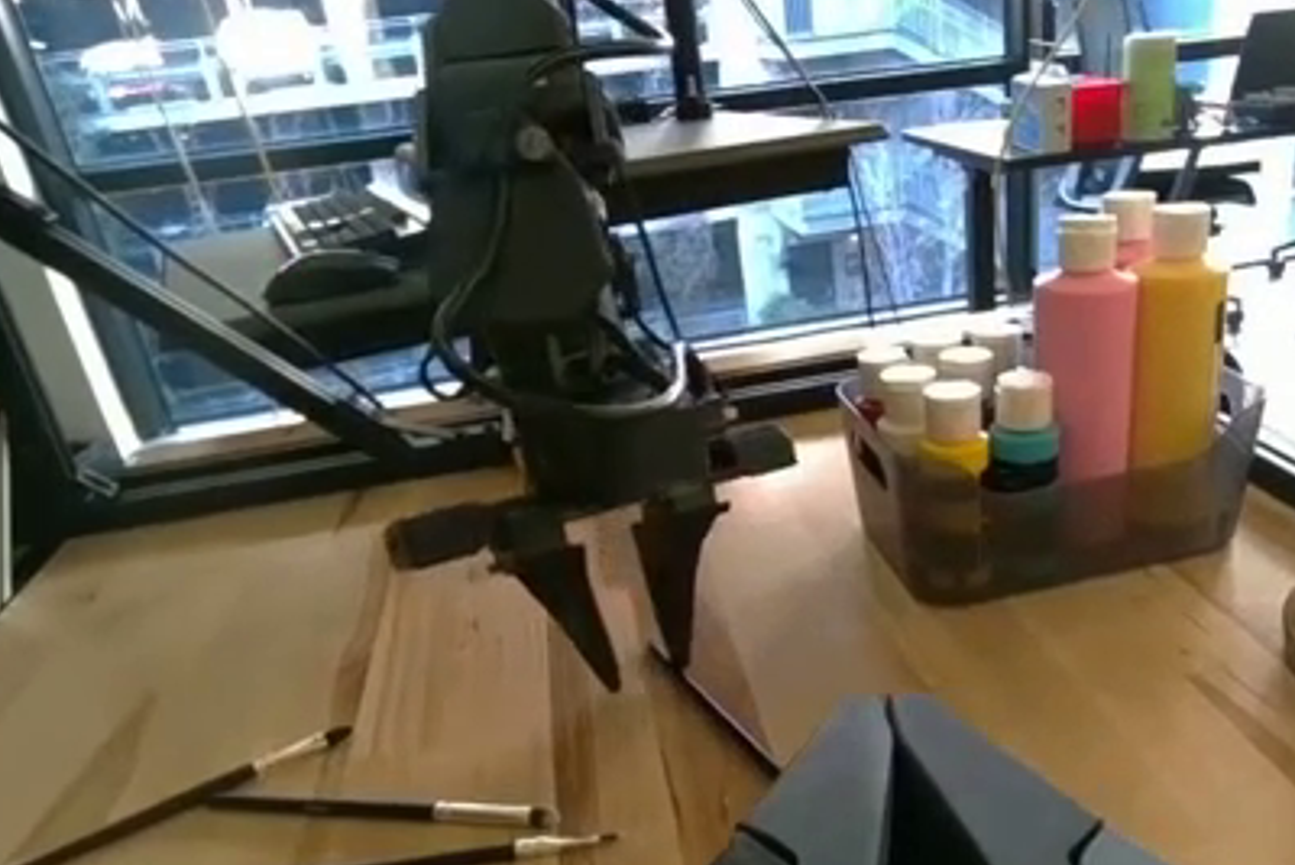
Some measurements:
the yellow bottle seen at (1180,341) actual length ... 124mm
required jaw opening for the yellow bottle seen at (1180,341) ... 42mm
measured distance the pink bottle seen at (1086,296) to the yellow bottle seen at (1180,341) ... 55mm
